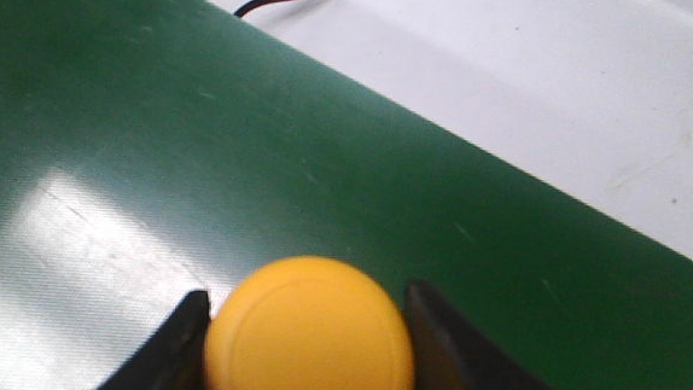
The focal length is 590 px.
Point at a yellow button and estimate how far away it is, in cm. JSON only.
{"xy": [310, 359], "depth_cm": 9.9}
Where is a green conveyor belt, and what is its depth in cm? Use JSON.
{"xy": [69, 60], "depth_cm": 21.1}
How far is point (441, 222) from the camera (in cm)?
19.8
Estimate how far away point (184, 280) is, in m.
0.189
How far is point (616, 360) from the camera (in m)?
0.186
